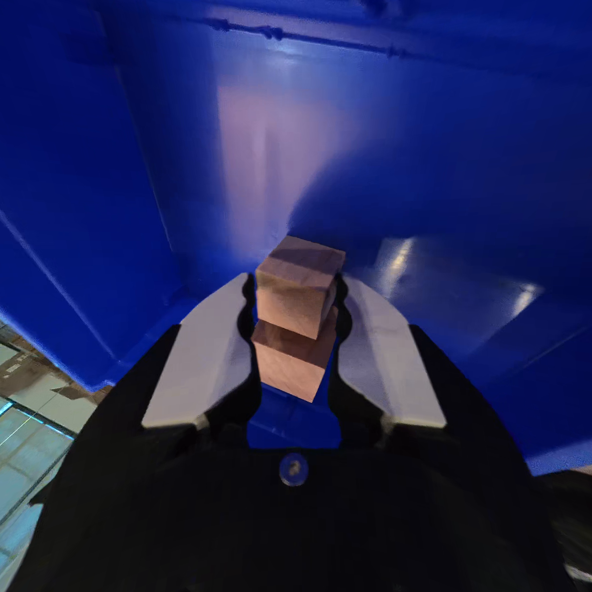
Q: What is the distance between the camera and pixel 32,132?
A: I'd say 10.6 centimetres.
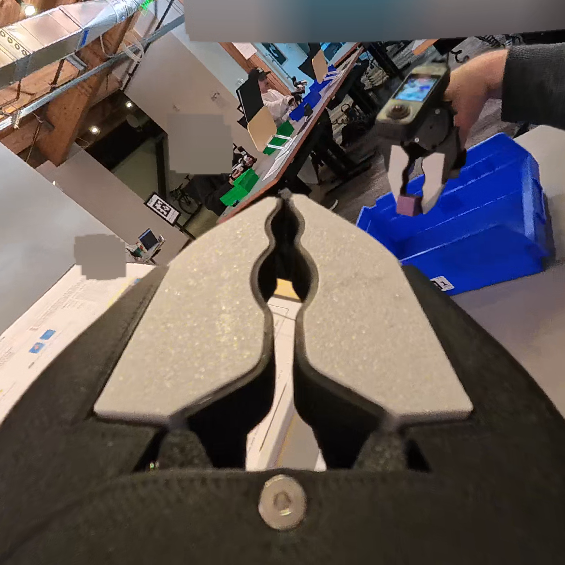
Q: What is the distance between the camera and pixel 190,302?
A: I'd say 8.5 centimetres.
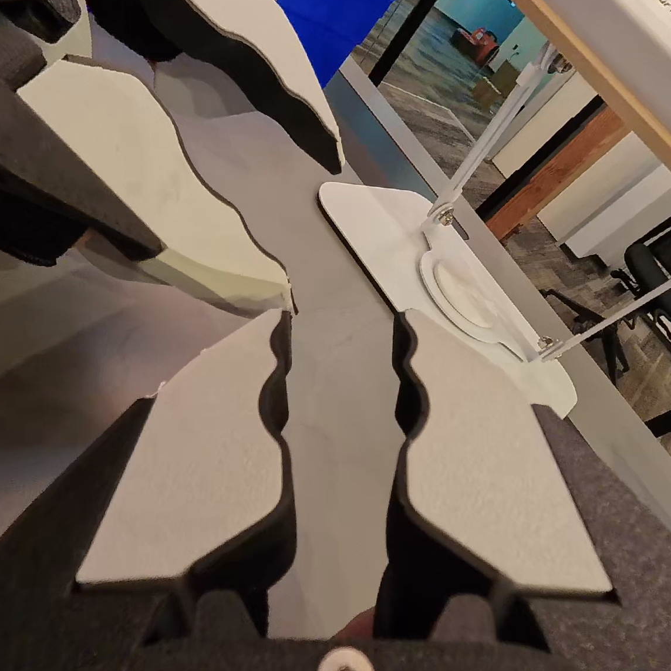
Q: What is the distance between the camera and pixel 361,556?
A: I'd say 17.8 centimetres.
